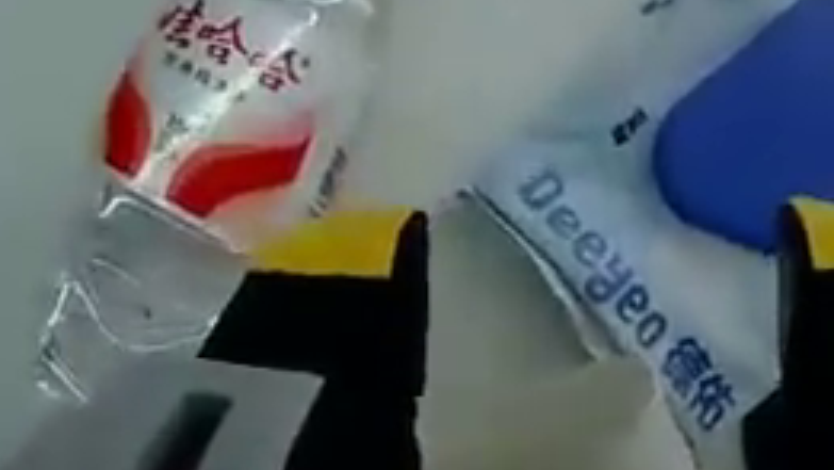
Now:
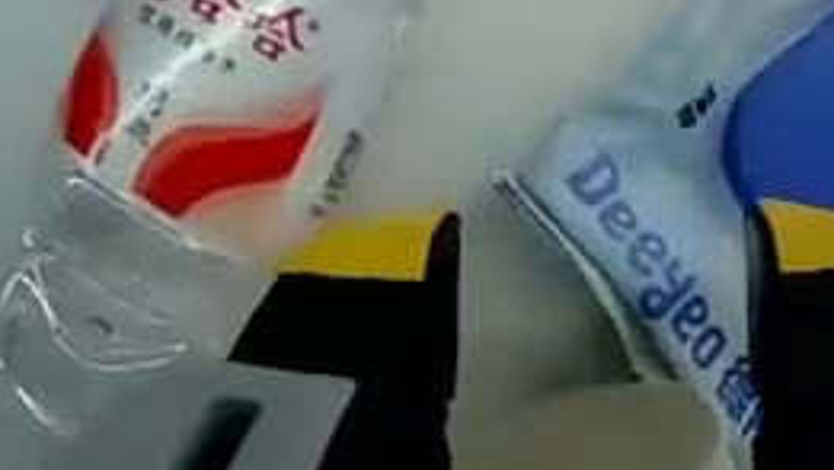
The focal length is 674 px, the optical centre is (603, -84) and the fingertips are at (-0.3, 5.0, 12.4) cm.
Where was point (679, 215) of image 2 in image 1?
[617, 218]
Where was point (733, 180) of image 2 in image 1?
[664, 188]
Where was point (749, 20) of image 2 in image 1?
[672, 51]
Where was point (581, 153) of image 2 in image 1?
[529, 168]
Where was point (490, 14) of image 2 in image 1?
[446, 53]
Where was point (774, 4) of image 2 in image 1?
[695, 36]
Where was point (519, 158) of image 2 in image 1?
[474, 172]
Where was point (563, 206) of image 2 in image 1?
[516, 211]
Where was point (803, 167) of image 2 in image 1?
[730, 176]
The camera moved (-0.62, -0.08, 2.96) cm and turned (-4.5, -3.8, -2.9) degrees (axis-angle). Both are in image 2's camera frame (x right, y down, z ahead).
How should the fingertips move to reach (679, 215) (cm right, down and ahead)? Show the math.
In image 1: (617, 218)
Lens distortion: large, but it has little effect on this depth
Without the rotation = (617, 218) rotated by (4.5, 3.8, 2.9) degrees = (647, 159)
Parallax in y = 159 - 215 = -56 px
Pixels from centre = 159 - (-84) = 243 px
Depth = (focal length * move down - pixels from centre * move ahead) / parallax = (674 * (-0.08) - 243 * 2.96) / (-56) = (-53.92 - 719.28) / (-56) = -773.2 / (-56) = 13.8 cm
Right of the camera ~ 1.7 cm
Down from the camera ~ 6.6 cm
Offset = (right, down, depth) - fingertips = (1.7, 6.6, 13.8) - (-0.3, 5.0, 12.4) = (2.0, 1.6, 1.4) cm
Would the fingertips close on that exact spot? maybe
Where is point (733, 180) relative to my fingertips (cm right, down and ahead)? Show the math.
In image 1: (664, 188)
Lens distortion: large, but it has little effect on this depth
Without the rotation = (664, 188) rotated by (4.5, 3.8, 2.9) degrees = (695, 134)
Parallax in y = 134 - 180 = -46 px
Pixels from centre = 134 - (-84) = 218 px
Depth = (focal length * move down - pixels from centre * move ahead) / parallax = (674 * (-0.08) - 218 * 2.96) / (-46) = (-53.92 - 645.28) / (-46) = -699.2 / (-46) = 15.2 cm
Right of the camera ~ 3.1 cm
Down from the camera ~ 6.4 cm
Offset = (right, down, depth) - fingertips = (3.1, 6.4, 15.2) - (-0.3, 5.0, 12.4) = (3.4, 1.4, 2.8) cm
Would the fingertips close on that exact spot? no
